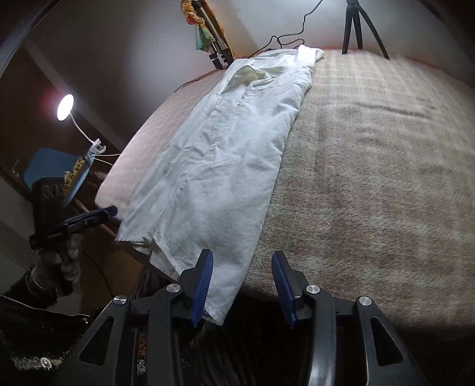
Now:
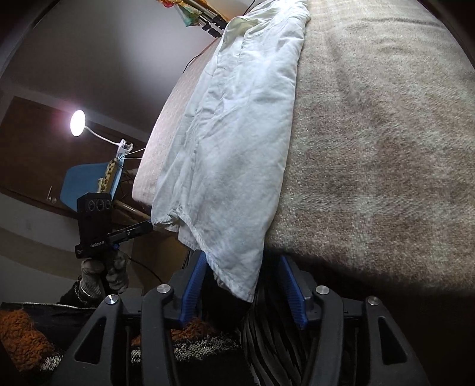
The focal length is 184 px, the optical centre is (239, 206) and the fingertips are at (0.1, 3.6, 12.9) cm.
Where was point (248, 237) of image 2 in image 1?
[229, 276]
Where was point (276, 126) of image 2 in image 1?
[261, 193]
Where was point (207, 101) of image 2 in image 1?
[199, 142]
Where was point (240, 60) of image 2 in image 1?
[237, 111]
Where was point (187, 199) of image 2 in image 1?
[166, 230]
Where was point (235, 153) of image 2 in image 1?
[225, 208]
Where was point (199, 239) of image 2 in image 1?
[178, 269]
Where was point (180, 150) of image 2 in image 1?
[162, 178]
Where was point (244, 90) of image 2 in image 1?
[237, 145]
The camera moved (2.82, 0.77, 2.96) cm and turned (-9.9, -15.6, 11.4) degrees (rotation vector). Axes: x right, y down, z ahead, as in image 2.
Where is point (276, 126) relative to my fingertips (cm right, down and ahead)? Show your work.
In image 1: (261, 193)
Lens distortion: too large to triangulate
Depth by eye ~ 12.2 cm
Right of the camera ~ 2.7 cm
Down from the camera ~ -5.7 cm
Offset = (right, down, depth) - fingertips = (2.7, -5.7, 12.2) - (0.1, 3.6, 12.9) = (2.6, -9.3, -0.7) cm
Between the fingers? no
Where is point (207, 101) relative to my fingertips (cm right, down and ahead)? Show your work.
In image 1: (199, 142)
Lens distortion: large, but it mostly cancels out here
Corrected for the turn = (199, 142) rotated by (9.9, 15.6, -11.4) degrees = (233, 111)
Parallax in x = 233 - 207 = 26 px
Pixels from centre = 233 - 239 = -6 px
Depth = (focal length * move right - pixels from centre * move ahead) / parallax = (184 * 2.82 - (-6) * 2.96) / 26 = (518.88 - (-17.76)) / 26 = 536.64 / 26 = 20.6 cm
Right of the camera ~ -4.0 cm
Down from the camera ~ -13.3 cm
Offset = (right, down, depth) - fingertips = (-4.0, -13.3, 20.6) - (0.1, 3.6, 12.9) = (-4.1, -16.9, 7.7) cm
Between the fingers? no
